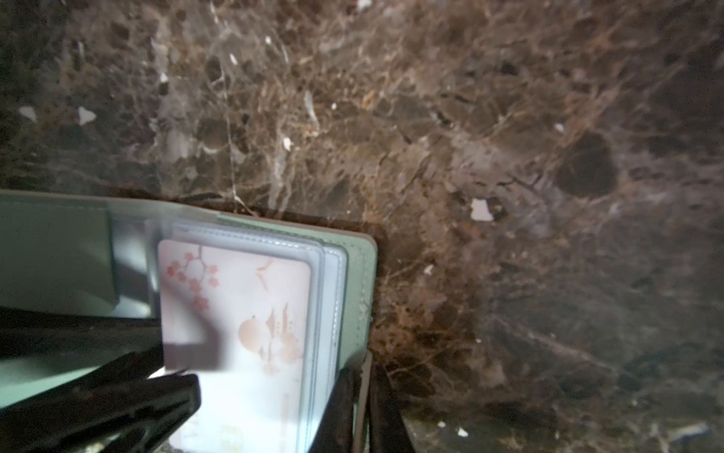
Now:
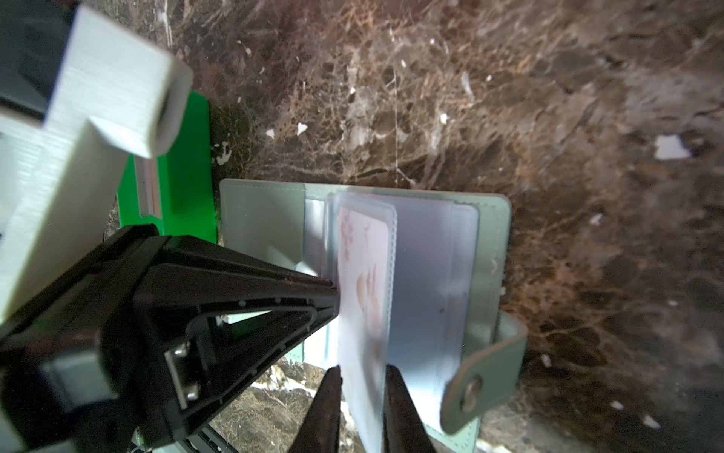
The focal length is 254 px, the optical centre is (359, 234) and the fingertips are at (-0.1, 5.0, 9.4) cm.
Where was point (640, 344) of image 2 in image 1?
[457, 375]
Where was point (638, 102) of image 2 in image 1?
[460, 164]
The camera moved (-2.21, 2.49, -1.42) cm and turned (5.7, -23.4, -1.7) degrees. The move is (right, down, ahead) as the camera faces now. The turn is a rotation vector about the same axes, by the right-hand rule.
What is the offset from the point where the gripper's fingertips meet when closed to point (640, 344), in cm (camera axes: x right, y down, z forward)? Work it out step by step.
Match in image 1: (457, 375)
Lens distortion: small
With the camera's turn undone = (457, 375) rotated by (-5.7, 23.4, 1.7) degrees = (618, 470)
Shift in y = 470 - 344 = 126 px
Pixels from centre = 470 - 234 = 236 px
Depth = (focal length * move down - pixels from centre * move ahead) / shift = (254 * 2.49 - 236 * (-1.42)) / 126 = (632.46 - (-335.12)) / 126 = 967.58 / 126 = 7.7 cm
Right of the camera ≈ 8.5 cm
Down from the camera ≈ 3.1 cm
Offset = (right, down, depth) - fingertips = (8.5, 3.1, 7.7) - (-0.1, 5.0, 9.4) = (8.6, -1.9, -1.7) cm
Would closing now pinch that exact spot? no
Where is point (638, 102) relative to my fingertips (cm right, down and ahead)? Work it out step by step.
Match in image 1: (460, 164)
Lens distortion: small
With the camera's turn undone = (460, 164) rotated by (-5.7, 23.4, 1.7) degrees = (611, 179)
Shift in y = 179 - 102 = 77 px
Pixels from centre = 179 - 234 = -55 px
Depth = (focal length * move down - pixels from centre * move ahead) / shift = (254 * 2.49 - (-55) * (-1.42)) / 77 = (632.46 - 78.1) / 77 = 554.36 / 77 = 7.2 cm
Right of the camera ≈ 7.9 cm
Down from the camera ≈ -3.5 cm
Offset = (right, down, depth) - fingertips = (7.9, -3.5, 7.2) - (-0.1, 5.0, 9.4) = (8.0, -8.5, -2.2) cm
Would closing now pinch that exact spot? no
